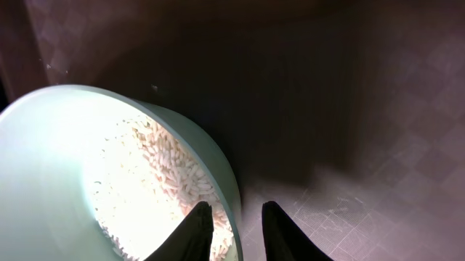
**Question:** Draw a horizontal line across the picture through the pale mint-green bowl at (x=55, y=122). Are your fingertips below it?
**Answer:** yes

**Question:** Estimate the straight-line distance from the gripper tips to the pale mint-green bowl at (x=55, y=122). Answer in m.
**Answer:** 0.093

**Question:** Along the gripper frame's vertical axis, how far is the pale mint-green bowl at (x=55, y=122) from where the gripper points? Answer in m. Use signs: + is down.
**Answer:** -0.028

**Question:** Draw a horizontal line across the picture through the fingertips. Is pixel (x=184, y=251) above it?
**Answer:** no

